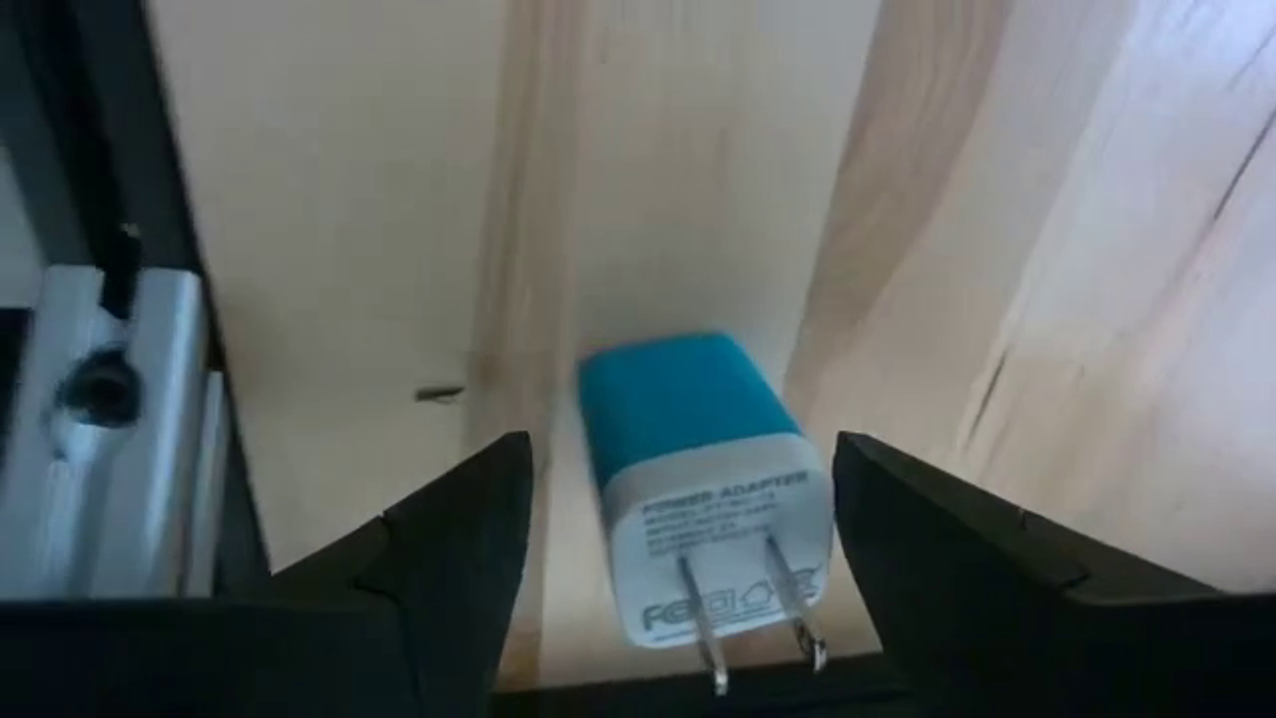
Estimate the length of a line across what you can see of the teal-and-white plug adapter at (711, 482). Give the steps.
Physical size ≈ 4.8 cm
Edge pixels: (684, 335), (739, 633)
Size in the image = √((739 - 684)² + (633 - 335)²) = 303 px
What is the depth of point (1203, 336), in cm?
13.8
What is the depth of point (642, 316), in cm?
11.1
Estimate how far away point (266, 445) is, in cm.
11.0
